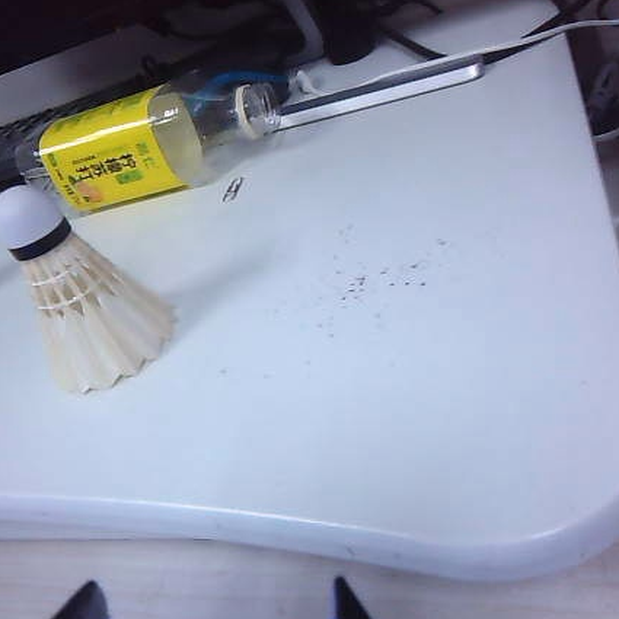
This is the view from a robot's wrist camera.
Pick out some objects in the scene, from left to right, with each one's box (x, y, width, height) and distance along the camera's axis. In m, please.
1. plastic bottle: [15, 73, 266, 144]; 0.411 m
2. black cable: [144, 12, 140, 30]; 0.559 m
3. silver metal bar: [278, 57, 207, 74]; 0.411 m
4. white cable: [293, 70, 33, 26]; 0.488 m

